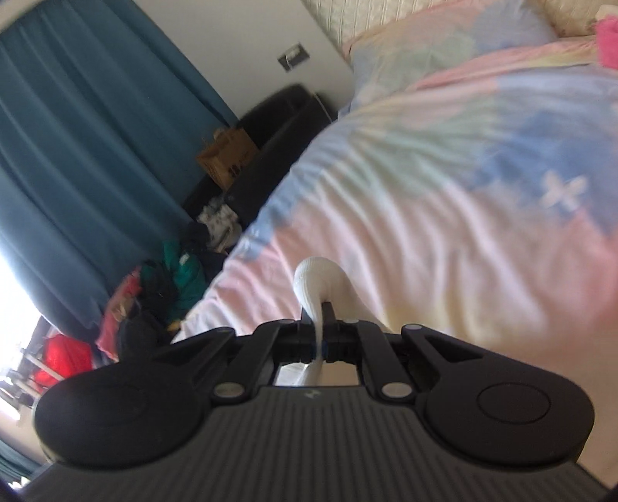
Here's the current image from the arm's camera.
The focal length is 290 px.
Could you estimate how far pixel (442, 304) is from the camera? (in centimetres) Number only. 27.8
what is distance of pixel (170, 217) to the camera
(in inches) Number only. 54.5
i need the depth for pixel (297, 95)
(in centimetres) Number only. 126.6
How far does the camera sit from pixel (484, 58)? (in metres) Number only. 0.465
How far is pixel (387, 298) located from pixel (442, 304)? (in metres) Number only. 0.067
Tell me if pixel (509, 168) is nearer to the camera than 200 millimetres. no
